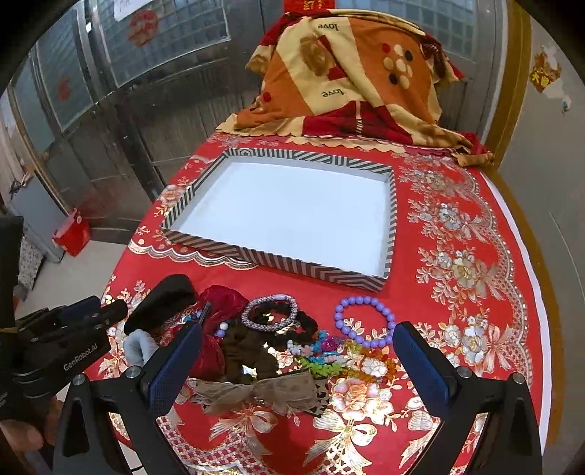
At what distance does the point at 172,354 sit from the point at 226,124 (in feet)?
2.18

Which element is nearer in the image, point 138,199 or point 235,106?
point 235,106

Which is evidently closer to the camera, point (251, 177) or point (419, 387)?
point (419, 387)

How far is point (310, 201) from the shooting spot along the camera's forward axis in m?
0.35

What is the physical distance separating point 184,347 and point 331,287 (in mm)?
205

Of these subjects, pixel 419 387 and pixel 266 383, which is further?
pixel 266 383

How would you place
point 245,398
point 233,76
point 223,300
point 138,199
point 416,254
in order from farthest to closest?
point 138,199 → point 233,76 → point 416,254 → point 223,300 → point 245,398

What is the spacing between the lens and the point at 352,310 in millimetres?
251

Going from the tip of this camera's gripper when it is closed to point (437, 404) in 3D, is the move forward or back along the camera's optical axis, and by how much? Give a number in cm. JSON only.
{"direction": "back", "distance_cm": 7.1}

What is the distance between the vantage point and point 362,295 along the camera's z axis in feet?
0.85

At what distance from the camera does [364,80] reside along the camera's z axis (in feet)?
1.40

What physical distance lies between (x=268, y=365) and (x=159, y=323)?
15.2cm

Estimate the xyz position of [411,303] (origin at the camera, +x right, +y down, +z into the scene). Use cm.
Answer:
(14.3, 5.5, 24.8)

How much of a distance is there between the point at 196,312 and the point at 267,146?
0.40 meters

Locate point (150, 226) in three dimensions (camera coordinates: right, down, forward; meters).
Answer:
(-0.263, -0.059, 0.349)

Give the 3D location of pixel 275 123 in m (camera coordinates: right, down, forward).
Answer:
(-0.048, -0.347, 0.502)

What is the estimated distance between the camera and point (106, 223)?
152.7cm

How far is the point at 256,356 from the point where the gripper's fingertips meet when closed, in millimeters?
114

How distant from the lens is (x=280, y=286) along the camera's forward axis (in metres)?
0.28

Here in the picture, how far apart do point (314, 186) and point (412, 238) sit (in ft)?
0.60

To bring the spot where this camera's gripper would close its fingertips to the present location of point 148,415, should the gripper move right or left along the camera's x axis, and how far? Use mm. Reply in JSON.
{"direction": "left", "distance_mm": 47}

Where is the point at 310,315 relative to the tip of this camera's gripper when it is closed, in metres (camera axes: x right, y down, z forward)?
(0.017, 0.027, 0.122)

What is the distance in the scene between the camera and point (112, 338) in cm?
24.1

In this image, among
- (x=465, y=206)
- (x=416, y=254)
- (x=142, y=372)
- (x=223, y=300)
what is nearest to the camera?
(x=142, y=372)

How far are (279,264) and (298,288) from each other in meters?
0.04

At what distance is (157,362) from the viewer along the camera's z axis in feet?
0.23

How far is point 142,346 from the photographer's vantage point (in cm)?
19.5
